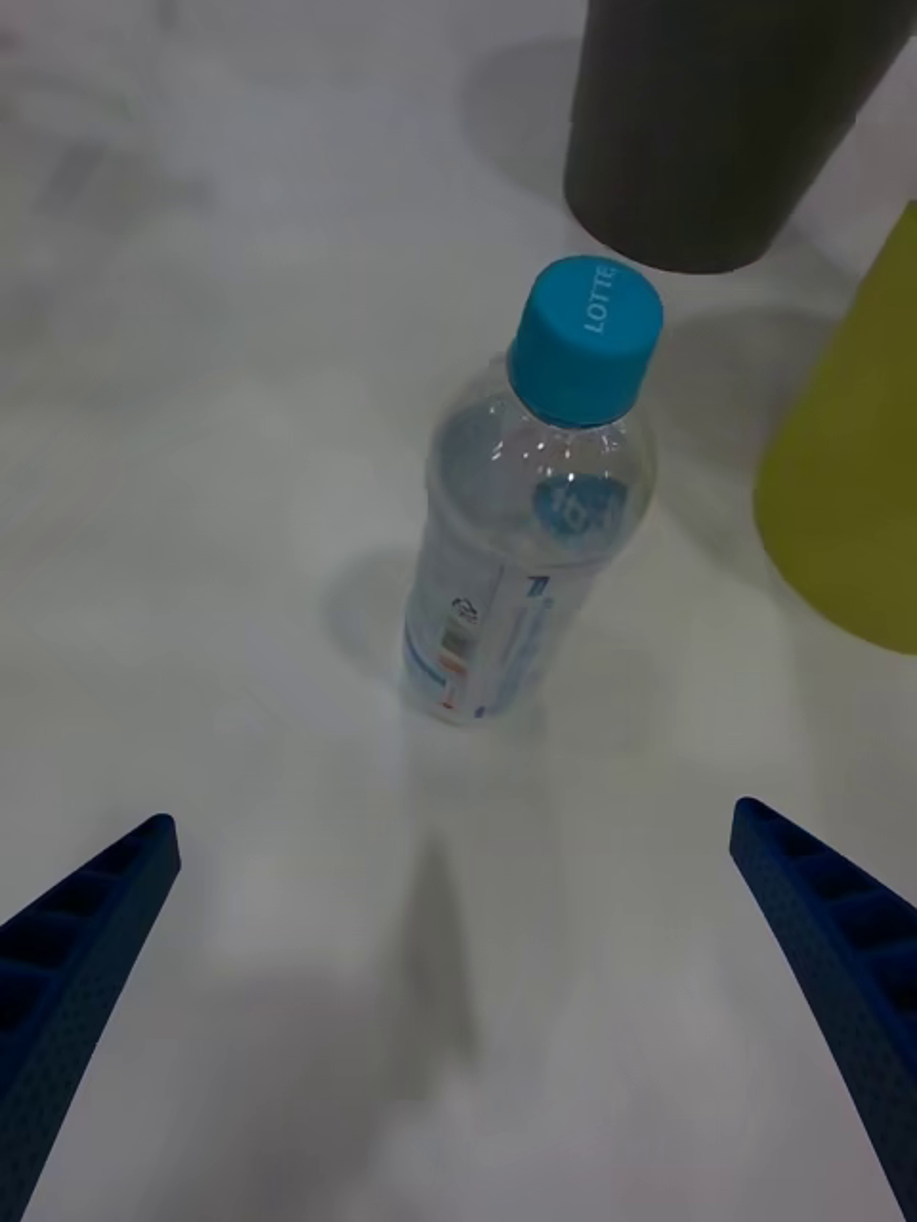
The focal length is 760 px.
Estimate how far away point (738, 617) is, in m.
0.379
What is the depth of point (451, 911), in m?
0.297
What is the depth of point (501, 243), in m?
0.488
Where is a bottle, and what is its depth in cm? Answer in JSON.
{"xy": [526, 489], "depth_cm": 18.7}
